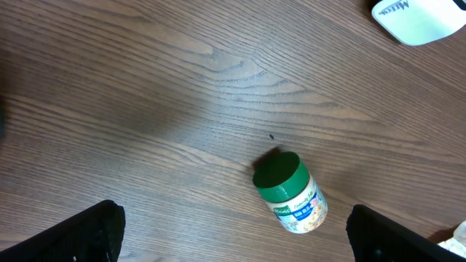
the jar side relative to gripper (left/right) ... Right.
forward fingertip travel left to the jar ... 14.3 cm.
